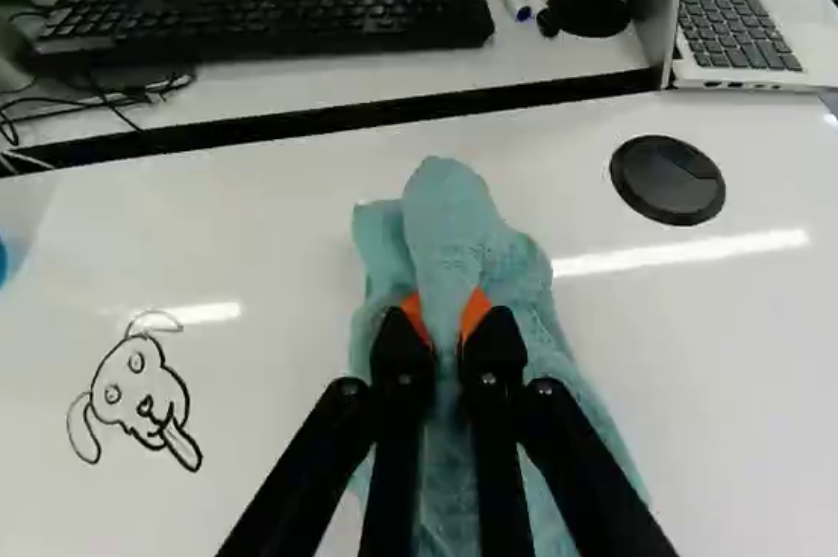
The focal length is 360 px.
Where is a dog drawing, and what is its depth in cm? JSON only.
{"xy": [137, 395], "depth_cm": 22.4}
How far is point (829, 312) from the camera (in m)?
0.25
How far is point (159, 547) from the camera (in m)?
0.19
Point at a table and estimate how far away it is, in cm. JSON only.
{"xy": [770, 410], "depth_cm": 21.8}
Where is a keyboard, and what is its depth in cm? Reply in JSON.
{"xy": [264, 17], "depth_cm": 34.3}
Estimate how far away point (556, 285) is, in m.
0.26
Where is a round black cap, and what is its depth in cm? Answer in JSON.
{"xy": [669, 179], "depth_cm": 29.4}
